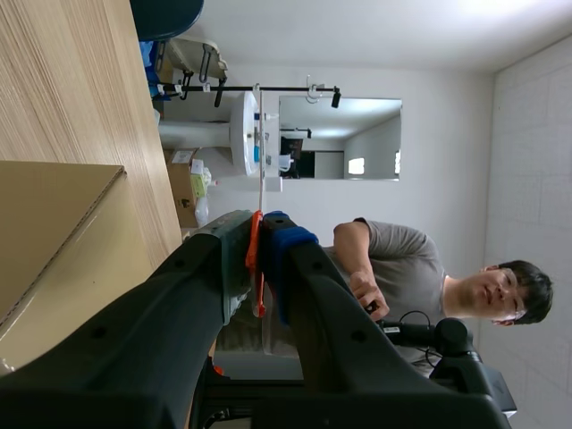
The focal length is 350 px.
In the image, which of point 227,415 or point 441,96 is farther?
point 441,96

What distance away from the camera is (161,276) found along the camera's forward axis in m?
0.081

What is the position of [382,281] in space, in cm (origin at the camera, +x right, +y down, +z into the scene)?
(26.1, 19.6, 99.5)

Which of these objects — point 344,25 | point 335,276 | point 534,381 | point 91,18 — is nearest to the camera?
point 335,276

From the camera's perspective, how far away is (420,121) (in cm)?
240.8

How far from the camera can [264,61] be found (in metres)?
2.290

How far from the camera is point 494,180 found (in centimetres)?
236.4

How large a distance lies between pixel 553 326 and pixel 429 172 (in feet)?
3.801

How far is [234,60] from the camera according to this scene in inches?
89.76

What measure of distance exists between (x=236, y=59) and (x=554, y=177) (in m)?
1.991

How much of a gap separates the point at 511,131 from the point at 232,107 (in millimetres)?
1765

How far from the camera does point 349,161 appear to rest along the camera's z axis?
2.586 metres

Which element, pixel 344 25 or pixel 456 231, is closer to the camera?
pixel 344 25

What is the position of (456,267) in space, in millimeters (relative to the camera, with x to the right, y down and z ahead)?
(1192, 400, 2512)

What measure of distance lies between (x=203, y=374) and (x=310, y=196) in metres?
1.767

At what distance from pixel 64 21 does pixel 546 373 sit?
97.96 inches

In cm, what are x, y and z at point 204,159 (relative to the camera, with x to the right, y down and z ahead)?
(-57.4, -34.9, 231.0)

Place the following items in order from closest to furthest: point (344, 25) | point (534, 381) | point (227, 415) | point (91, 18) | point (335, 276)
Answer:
point (335, 276) → point (91, 18) → point (227, 415) → point (344, 25) → point (534, 381)

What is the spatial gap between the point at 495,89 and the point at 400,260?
1.987 meters

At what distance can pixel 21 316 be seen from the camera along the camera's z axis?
102 millimetres

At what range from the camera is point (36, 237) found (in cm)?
12.4

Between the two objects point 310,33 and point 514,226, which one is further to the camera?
point 514,226

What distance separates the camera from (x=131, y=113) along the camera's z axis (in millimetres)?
419
